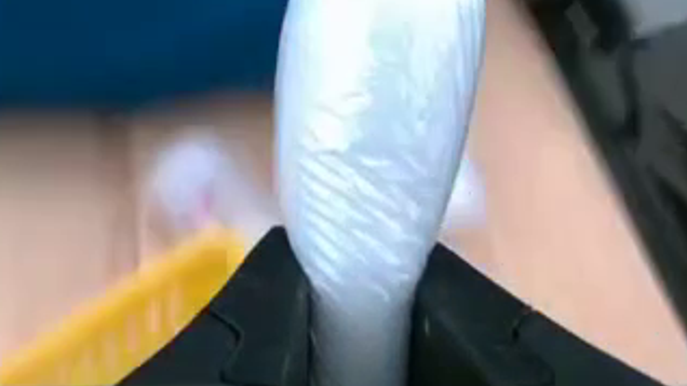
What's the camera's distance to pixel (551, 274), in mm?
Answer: 270 millimetres
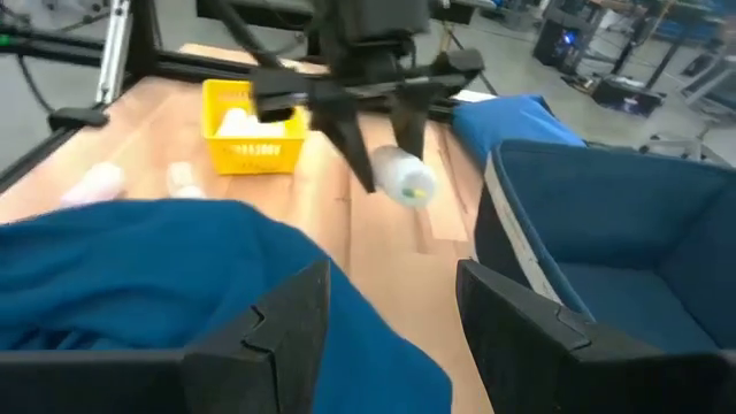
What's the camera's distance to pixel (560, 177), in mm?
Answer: 363 millimetres
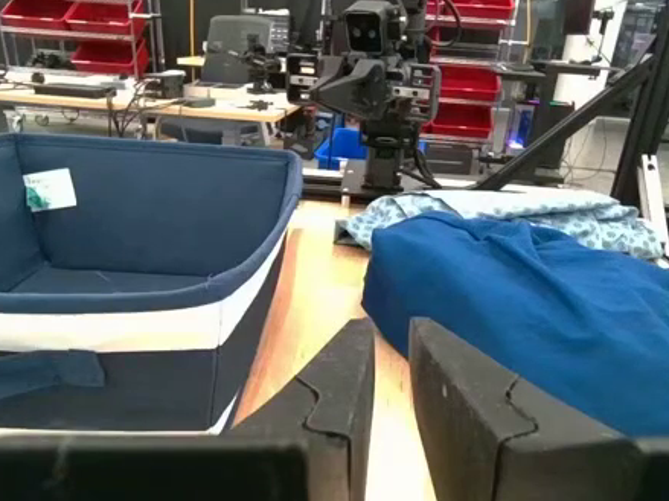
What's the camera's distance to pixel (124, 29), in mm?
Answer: 4270 millimetres
